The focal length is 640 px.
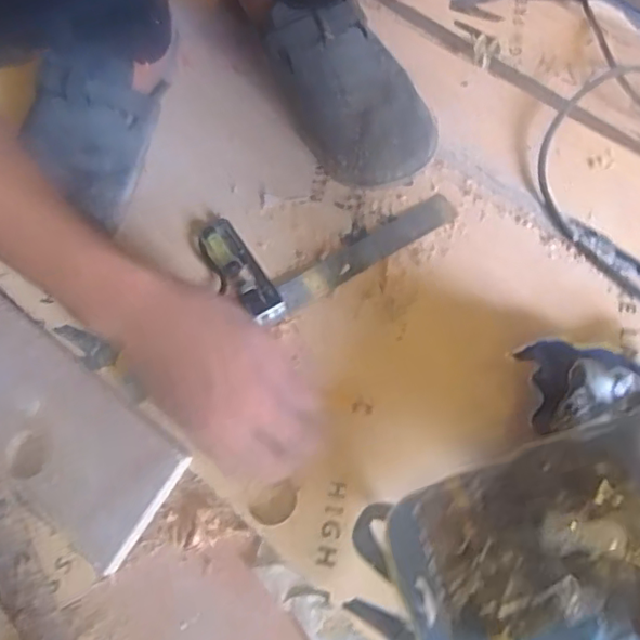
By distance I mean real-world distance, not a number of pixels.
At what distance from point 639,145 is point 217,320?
43.0 cm

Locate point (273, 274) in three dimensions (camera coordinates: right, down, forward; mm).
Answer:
(-38, -38, 522)

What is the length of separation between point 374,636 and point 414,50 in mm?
525

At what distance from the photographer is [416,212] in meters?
0.546

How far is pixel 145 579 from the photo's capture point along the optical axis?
18.47 inches

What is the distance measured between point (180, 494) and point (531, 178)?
38.8 cm

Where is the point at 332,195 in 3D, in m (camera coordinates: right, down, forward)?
(0.011, -0.110, 0.555)

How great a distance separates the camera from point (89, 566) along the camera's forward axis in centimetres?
46.0

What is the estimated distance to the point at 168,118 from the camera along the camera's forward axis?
1.938ft

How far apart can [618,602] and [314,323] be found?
26.9 cm

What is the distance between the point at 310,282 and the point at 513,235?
0.175 metres

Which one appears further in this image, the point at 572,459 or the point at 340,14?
the point at 340,14

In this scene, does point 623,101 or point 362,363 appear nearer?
point 362,363

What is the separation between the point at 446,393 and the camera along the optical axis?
480mm

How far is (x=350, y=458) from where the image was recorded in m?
0.465

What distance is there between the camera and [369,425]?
0.472 meters

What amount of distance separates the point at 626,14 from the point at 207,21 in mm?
468

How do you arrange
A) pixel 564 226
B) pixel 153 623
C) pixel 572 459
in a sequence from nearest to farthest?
pixel 572 459 < pixel 153 623 < pixel 564 226

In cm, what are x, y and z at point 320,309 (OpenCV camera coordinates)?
(0.0, -1.0, 51.1)

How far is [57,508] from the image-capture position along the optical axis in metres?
0.467

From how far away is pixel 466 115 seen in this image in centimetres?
59.1

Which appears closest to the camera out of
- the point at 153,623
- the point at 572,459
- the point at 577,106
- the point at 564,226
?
the point at 572,459

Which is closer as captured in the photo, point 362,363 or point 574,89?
point 362,363
